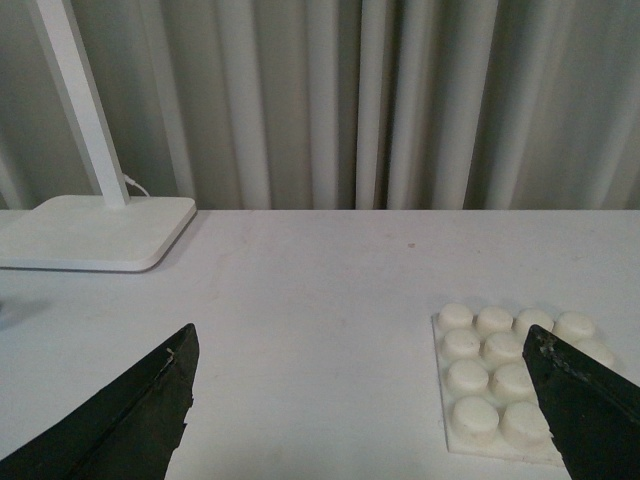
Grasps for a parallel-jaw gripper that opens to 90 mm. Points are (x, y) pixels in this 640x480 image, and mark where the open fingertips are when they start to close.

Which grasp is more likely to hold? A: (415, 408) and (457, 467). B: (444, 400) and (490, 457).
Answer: B

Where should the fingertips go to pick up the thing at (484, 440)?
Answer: [[450, 401], [497, 450]]

